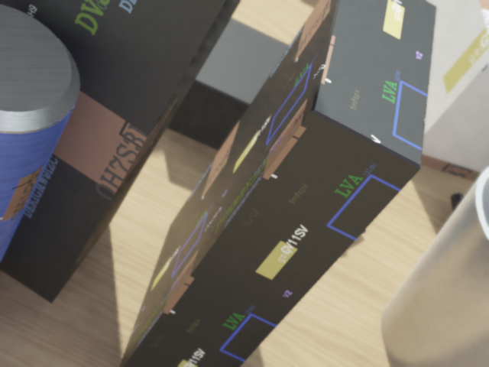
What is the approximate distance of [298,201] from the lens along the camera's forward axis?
30.7 centimetres

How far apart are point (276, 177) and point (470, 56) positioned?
0.867 ft

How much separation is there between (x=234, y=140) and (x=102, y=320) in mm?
96

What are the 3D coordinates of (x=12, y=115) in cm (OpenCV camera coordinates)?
(-6.7, -2.0, 27.8)

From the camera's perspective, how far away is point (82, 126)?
13.22 inches

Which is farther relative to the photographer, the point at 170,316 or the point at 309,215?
the point at 170,316

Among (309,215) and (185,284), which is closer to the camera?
(309,215)

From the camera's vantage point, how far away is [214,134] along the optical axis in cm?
49.7

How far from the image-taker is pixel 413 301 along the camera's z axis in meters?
0.450

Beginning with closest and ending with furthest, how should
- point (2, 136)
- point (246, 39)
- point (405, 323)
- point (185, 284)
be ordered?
point (2, 136)
point (185, 284)
point (405, 323)
point (246, 39)

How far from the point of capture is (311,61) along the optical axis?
31.7 centimetres

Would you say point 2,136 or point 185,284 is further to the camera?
point 185,284

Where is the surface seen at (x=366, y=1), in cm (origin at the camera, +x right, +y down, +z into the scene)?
(4.2, -6.2, 33.0)

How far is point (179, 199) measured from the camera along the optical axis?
47.3cm

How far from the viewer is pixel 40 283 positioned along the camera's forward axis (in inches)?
15.65

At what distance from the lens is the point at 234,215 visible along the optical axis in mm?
317

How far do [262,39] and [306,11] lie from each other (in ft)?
0.373

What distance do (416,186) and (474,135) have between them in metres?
0.044

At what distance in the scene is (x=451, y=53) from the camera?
1.803 feet

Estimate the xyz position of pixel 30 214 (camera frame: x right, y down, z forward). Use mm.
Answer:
(-83, 12, 374)

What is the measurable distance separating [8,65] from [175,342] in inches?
5.30

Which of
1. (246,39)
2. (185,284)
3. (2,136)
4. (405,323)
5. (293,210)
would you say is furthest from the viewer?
(246,39)

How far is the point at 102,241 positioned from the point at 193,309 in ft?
0.313
